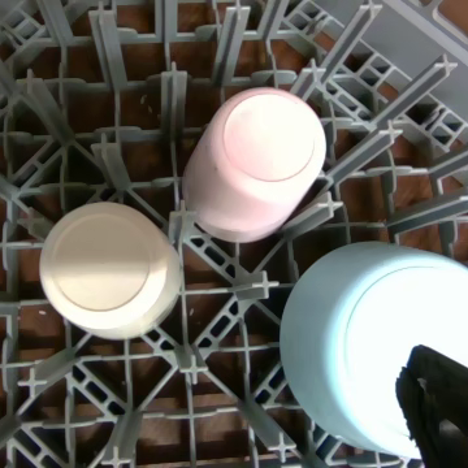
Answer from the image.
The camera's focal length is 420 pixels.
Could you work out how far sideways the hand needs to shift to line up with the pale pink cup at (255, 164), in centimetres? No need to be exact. Right 3cm.
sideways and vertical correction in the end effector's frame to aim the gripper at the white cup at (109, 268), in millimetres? Left 34mm; down 22mm.
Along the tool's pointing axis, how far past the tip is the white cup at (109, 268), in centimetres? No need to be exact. ~9cm.
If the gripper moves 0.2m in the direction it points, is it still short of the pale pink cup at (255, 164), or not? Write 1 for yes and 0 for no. 0
